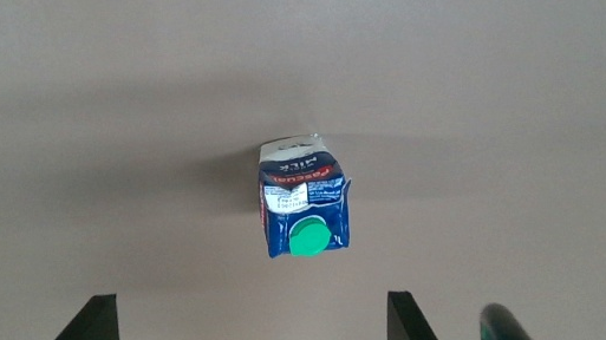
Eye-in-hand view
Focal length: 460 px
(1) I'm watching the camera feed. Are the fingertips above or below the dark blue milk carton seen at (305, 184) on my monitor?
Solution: Below
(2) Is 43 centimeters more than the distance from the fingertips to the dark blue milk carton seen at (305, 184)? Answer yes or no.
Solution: Yes
